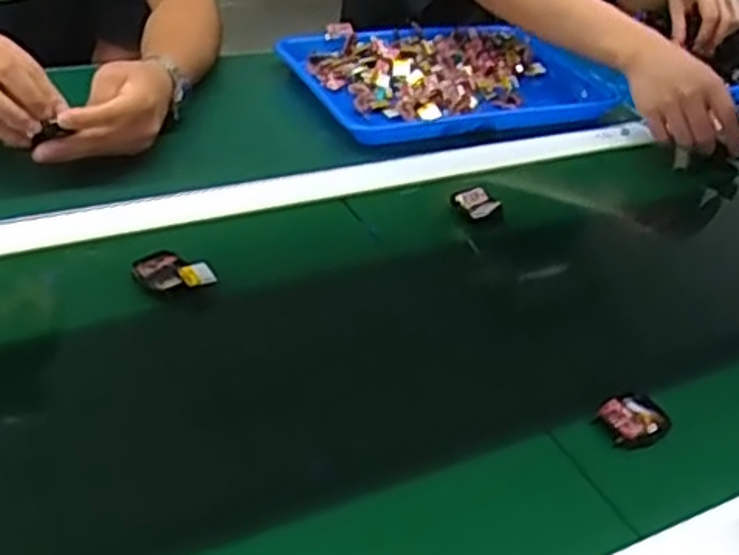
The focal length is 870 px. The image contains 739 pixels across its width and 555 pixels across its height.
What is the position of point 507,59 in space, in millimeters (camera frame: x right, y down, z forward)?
(160, -253, 1007)

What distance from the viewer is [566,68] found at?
3.340ft

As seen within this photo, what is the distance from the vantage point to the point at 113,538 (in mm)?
1247

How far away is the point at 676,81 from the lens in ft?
2.769

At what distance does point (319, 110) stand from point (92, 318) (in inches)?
18.93

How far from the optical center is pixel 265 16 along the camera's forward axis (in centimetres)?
268.5

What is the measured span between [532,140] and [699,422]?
13.02 inches

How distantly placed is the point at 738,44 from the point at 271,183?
0.700 metres

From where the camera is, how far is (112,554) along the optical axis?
4.108ft

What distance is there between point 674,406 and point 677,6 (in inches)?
23.65

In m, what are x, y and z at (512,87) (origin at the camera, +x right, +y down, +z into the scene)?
(0.159, -0.211, 0.965)

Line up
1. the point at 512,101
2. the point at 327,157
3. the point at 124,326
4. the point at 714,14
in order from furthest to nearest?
the point at 124,326, the point at 714,14, the point at 512,101, the point at 327,157

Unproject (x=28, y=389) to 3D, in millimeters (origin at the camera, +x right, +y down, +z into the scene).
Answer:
(-455, 150, 1179)

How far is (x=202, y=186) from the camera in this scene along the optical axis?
0.818 meters

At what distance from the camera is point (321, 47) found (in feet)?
3.219

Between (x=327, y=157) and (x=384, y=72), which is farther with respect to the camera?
(x=384, y=72)

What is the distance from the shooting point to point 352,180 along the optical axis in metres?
0.832

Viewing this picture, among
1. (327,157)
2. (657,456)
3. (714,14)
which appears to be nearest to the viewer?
(657,456)

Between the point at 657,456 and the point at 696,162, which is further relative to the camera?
the point at 696,162

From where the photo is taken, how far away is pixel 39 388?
1.182 meters

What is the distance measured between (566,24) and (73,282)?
2.307 feet

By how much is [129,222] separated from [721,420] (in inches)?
21.29

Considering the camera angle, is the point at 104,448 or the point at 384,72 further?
the point at 104,448
